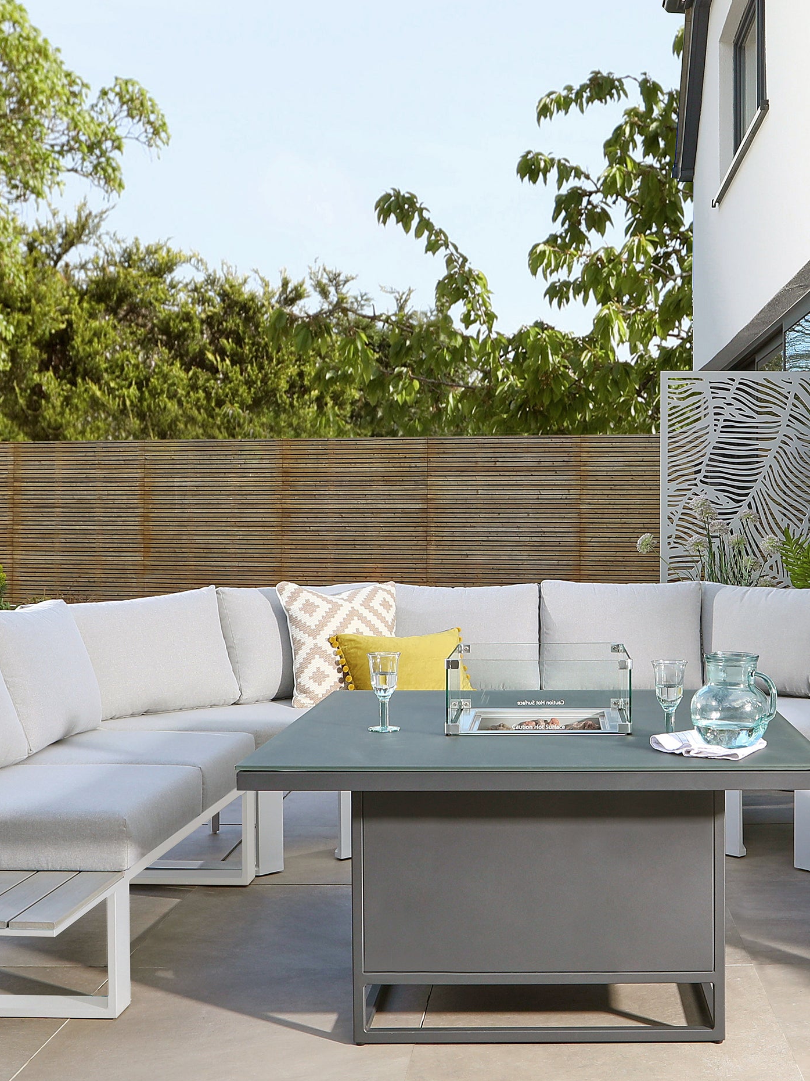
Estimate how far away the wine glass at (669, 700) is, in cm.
299.4
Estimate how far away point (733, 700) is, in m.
2.709
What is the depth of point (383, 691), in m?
3.092
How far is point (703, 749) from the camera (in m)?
2.643
